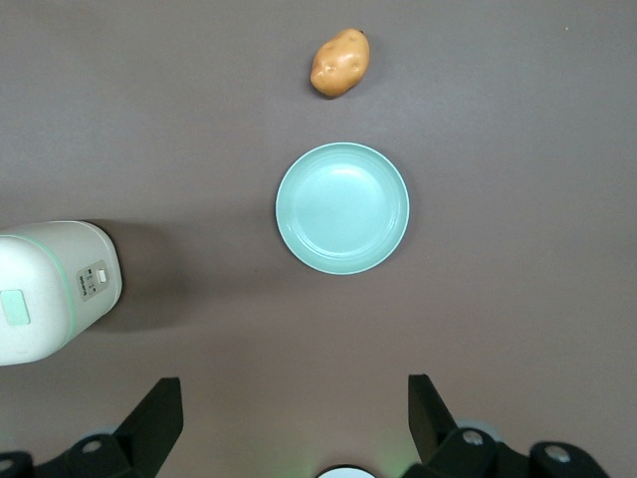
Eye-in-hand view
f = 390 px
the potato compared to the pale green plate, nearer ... The potato
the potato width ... 9 cm
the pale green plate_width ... 20 cm
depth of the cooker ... 46 cm
